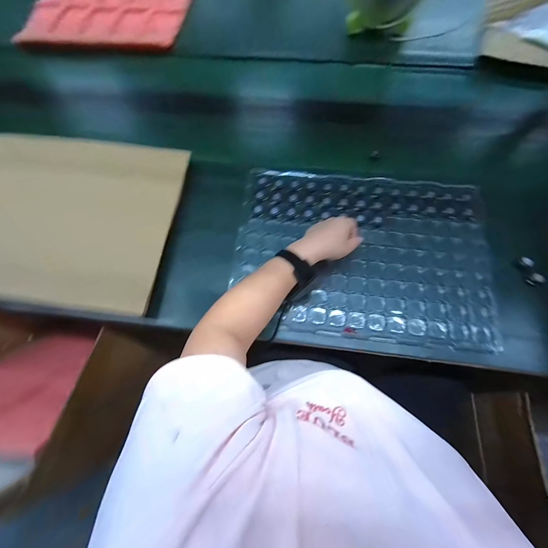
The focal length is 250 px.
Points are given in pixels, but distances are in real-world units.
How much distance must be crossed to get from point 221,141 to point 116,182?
16.88 inches

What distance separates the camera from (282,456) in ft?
0.541

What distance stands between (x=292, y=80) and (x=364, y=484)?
110.4 cm

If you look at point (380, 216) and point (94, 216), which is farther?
point (94, 216)

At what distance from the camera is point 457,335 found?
18.27 inches

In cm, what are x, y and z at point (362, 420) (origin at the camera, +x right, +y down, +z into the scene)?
(8.8, 14.5, 25.0)

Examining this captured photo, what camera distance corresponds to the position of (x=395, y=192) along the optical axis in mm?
561

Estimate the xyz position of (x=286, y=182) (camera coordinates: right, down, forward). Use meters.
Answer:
(0.029, -0.210, 0.579)

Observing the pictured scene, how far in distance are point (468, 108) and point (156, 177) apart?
1105mm

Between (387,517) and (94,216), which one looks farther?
(94,216)

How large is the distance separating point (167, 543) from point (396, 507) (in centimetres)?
15.5

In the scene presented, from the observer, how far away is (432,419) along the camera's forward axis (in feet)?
2.790

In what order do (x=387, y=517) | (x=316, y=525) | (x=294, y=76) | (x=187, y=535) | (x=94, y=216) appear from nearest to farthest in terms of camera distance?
(x=187, y=535) → (x=316, y=525) → (x=387, y=517) → (x=94, y=216) → (x=294, y=76)

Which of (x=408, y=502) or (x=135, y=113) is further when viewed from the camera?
(x=135, y=113)

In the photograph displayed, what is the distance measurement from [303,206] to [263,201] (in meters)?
0.091

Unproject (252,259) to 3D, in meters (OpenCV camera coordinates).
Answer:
(-0.046, -0.030, 0.536)

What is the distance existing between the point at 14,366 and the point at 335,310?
1064 millimetres

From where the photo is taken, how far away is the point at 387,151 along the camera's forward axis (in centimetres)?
113.7

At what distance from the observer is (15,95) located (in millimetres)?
962

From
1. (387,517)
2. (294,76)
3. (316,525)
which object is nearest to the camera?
(316,525)

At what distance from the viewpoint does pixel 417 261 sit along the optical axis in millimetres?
528

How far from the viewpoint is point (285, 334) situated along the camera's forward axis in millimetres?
494

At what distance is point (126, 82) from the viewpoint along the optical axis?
91.6 centimetres
